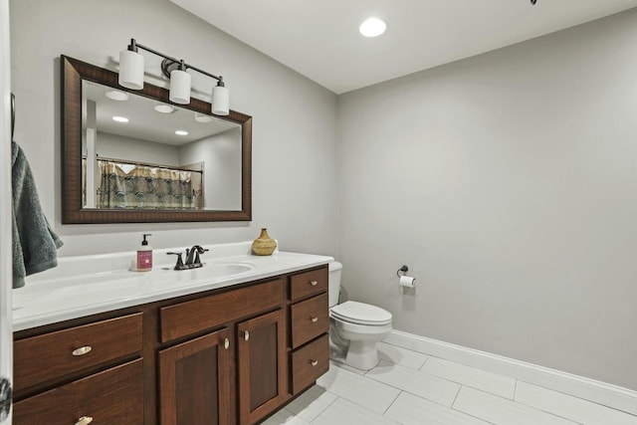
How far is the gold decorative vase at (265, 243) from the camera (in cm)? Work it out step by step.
Edges: (264, 227), (264, 256)
Actual size ≈ 20.0 cm
Apparent size = 256 - 227 = 29 px
Focal length ≈ 300 px
Depth = focal length * actual size / apparent size = 300 * 20.0 / 29 = 206.9 cm
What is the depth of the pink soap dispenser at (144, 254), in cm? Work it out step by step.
Edges: (144, 233), (144, 271)
Actual size ≈ 19.6 cm
Apparent size = 271 - 233 = 38 px
Depth = focal length * actual size / apparent size = 300 * 19.6 / 38 = 154.7 cm
